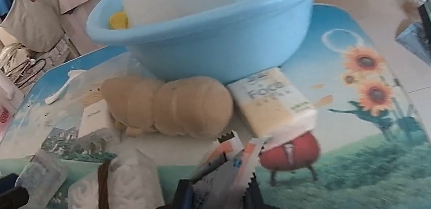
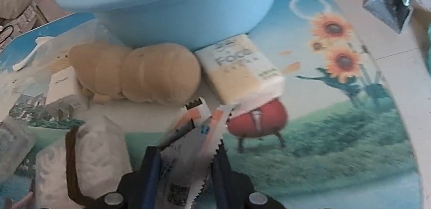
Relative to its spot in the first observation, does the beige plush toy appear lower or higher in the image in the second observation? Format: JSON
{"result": "higher"}
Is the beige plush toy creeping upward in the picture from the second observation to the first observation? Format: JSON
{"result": "no"}
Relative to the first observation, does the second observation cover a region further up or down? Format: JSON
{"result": "down"}
